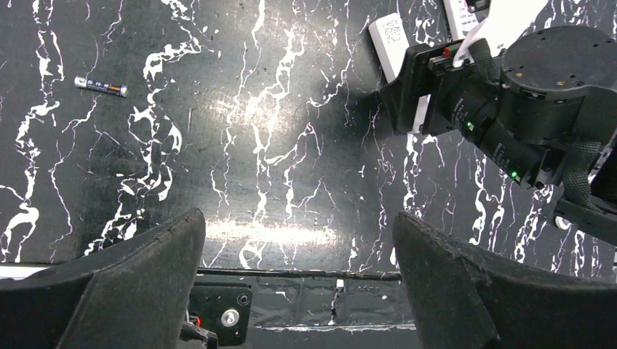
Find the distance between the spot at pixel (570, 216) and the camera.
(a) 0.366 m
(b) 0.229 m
b
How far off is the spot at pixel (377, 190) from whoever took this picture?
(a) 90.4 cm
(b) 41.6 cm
b
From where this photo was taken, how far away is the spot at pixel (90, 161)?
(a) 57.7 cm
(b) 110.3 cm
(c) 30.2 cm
c
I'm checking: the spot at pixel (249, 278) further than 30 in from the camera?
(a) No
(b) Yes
a
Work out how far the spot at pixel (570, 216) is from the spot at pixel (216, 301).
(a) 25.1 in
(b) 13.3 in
b
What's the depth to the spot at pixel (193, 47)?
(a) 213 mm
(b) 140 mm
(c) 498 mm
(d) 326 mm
d
